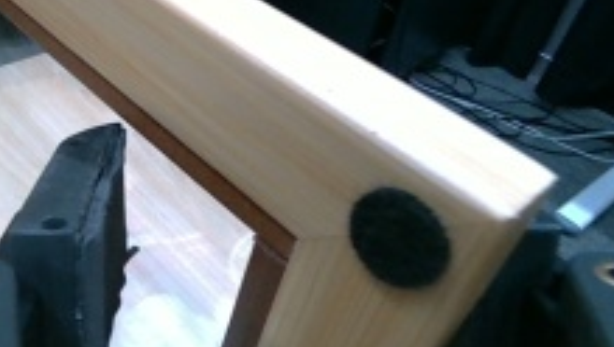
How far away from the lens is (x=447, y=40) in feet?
6.482

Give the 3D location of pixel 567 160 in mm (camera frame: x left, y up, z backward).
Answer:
(-705, 40, -1830)

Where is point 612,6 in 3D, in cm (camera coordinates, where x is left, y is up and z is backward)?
(-82.1, 46.1, -179.5)

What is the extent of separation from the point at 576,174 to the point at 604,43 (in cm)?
40.9

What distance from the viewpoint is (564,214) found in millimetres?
1607

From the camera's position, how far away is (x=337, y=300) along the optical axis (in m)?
0.073

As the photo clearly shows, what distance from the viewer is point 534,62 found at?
2097 millimetres

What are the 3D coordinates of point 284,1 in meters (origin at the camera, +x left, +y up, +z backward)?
(0.063, 0.463, -1.621)

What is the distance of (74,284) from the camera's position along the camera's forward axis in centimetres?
6.8

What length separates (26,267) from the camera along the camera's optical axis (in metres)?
0.067

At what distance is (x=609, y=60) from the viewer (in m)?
1.925

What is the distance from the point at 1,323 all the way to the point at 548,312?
0.059 metres

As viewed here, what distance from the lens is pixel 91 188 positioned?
0.076 meters

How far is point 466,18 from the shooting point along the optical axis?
198.6 cm
